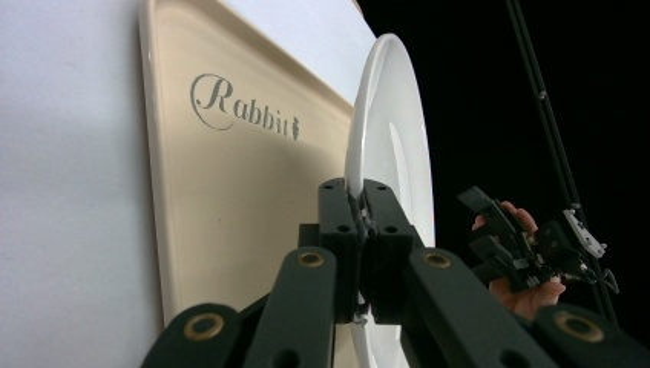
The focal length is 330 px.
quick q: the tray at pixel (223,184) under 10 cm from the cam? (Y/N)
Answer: N
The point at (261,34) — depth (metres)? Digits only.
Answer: 0.217
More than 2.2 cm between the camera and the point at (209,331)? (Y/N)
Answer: Y
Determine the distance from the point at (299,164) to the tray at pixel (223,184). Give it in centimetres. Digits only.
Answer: 9.0
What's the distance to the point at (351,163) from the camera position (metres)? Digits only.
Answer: 0.132
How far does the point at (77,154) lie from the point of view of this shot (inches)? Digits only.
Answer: 4.3
